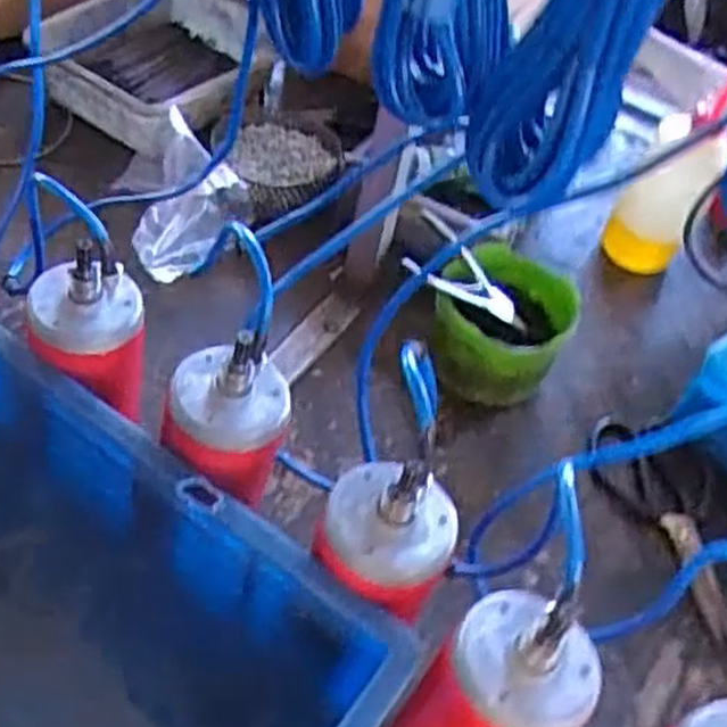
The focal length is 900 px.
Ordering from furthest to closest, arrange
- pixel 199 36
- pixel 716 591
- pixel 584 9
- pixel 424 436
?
pixel 199 36, pixel 716 591, pixel 424 436, pixel 584 9

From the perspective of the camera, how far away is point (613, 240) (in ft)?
3.15

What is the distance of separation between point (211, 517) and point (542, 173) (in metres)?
0.26

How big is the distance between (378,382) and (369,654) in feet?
1.15

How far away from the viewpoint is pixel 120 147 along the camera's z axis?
91.6 centimetres

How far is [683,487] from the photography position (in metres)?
0.74

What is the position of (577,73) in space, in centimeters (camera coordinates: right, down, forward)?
(9.4, -13.1, 42.3)

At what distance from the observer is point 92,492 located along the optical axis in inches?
22.30

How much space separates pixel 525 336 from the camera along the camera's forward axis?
2.518 feet

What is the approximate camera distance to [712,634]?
684 millimetres

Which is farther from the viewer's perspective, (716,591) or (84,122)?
(84,122)

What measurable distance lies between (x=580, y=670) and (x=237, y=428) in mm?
222

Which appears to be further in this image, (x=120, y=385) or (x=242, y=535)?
(x=120, y=385)

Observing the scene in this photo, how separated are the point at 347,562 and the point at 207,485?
0.315 feet

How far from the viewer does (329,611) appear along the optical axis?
0.49m

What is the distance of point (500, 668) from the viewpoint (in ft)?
1.51

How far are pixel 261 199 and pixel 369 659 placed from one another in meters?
0.50

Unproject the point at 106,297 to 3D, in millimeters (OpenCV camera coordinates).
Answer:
(-164, -42, 554)

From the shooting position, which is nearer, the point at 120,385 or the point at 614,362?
the point at 120,385

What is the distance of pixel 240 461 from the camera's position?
0.53 meters

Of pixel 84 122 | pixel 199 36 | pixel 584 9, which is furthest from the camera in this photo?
pixel 199 36

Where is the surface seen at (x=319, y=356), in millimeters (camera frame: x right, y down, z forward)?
(-42, -6, 803)

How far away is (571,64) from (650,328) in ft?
1.63
